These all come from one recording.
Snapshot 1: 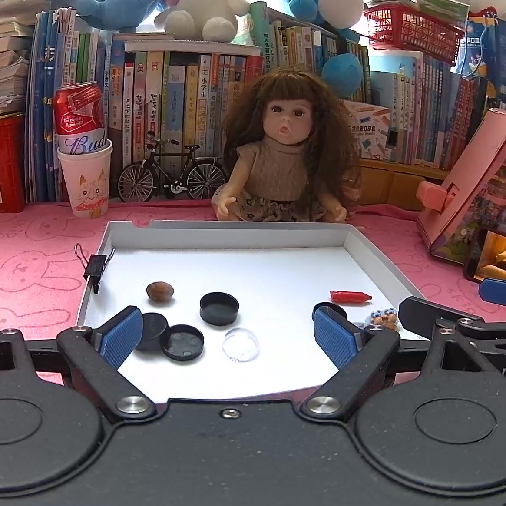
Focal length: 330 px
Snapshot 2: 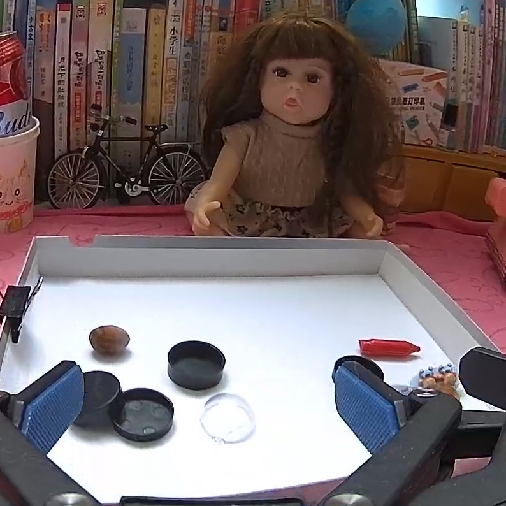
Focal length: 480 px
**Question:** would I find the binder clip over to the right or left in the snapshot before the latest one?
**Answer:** left

